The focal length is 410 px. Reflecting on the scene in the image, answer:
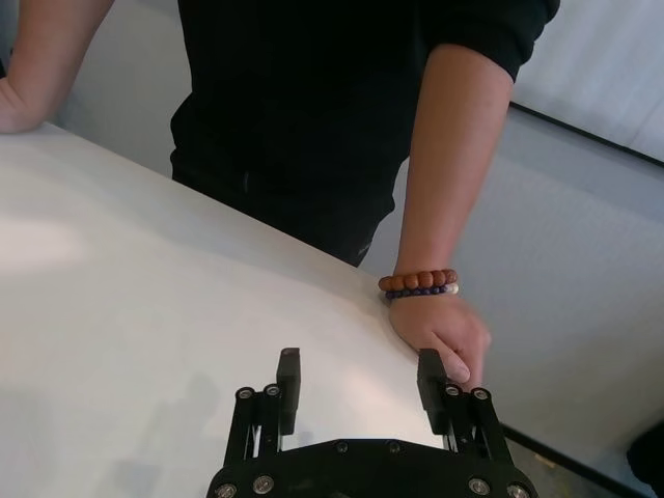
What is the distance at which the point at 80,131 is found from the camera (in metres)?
1.566

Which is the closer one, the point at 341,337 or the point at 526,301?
the point at 341,337

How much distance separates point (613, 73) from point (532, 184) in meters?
0.316

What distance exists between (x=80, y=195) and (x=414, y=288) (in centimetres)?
32.5

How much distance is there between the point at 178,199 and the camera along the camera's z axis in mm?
446

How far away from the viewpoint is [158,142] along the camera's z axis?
1472 millimetres

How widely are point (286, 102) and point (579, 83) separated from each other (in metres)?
0.906

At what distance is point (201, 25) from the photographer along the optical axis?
461 millimetres

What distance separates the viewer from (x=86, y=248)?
32.5cm

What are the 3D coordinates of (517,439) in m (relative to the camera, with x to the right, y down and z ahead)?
(0.663, 0.673, 1.452)

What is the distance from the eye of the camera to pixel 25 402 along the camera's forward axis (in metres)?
0.207

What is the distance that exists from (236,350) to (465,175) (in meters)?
0.239

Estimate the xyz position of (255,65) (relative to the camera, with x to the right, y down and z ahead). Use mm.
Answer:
(-84, -205, 450)

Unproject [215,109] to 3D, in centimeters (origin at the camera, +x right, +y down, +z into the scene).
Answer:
(-14.9, -18.2, 52.2)

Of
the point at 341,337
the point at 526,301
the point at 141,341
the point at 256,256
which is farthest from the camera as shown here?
the point at 526,301

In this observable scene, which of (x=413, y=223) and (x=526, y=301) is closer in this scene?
(x=413, y=223)

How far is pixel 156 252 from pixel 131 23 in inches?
52.66

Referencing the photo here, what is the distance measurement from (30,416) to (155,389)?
0.195 ft

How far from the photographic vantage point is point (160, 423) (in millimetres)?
222

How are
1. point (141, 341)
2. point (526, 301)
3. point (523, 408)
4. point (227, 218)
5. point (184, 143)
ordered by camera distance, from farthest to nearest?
point (523, 408), point (526, 301), point (184, 143), point (227, 218), point (141, 341)

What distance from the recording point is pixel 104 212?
0.376 m

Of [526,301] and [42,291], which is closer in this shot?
[42,291]

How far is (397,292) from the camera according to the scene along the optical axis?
37.2 cm
